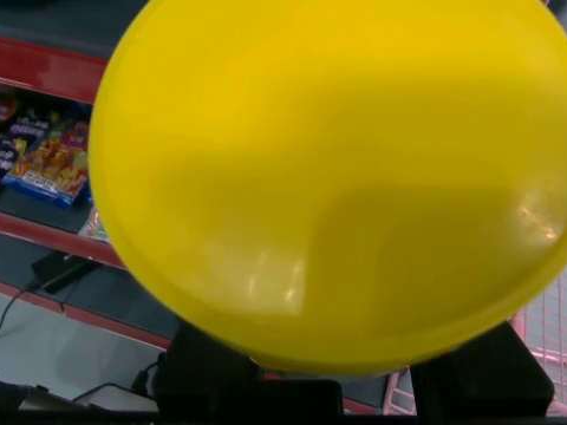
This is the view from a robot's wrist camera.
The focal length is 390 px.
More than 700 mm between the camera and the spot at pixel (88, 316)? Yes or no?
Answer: yes
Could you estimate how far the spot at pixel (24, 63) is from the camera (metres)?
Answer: 0.347 m, roughly.
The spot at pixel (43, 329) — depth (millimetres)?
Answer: 1131 mm, roughly.
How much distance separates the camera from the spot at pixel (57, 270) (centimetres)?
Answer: That's 108.9 cm.
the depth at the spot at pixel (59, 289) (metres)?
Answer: Roughly 1.099 m.
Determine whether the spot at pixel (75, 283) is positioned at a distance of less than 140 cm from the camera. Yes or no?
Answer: yes
